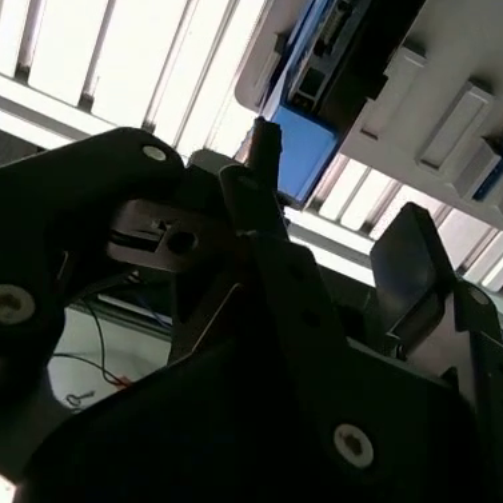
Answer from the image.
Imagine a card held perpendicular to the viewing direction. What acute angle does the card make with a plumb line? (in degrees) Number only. 56
